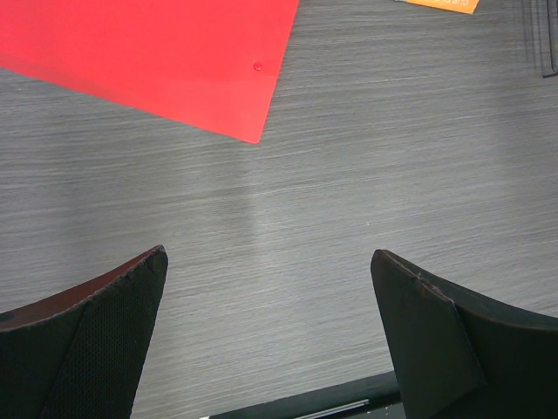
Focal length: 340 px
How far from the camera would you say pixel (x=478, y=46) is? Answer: About 40.4 cm
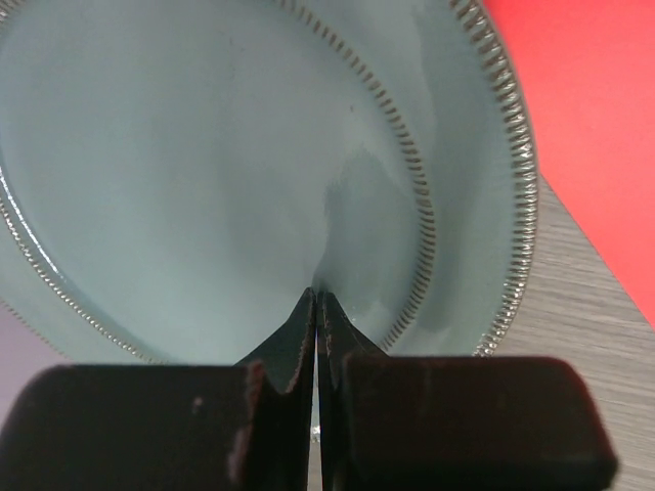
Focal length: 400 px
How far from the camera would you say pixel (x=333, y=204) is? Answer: About 12.8 cm
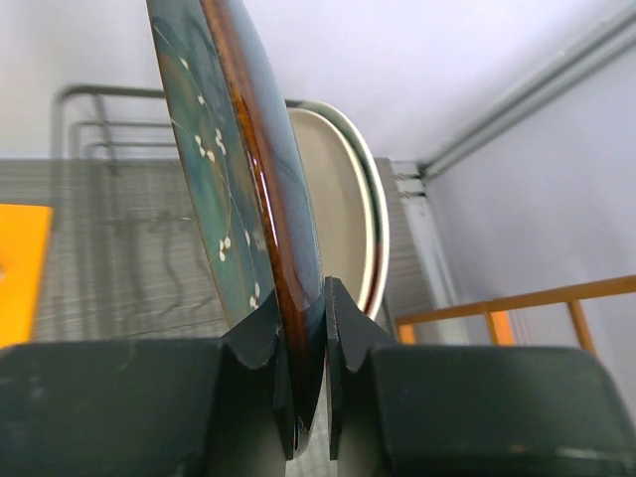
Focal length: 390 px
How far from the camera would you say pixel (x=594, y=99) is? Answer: About 41.5 cm
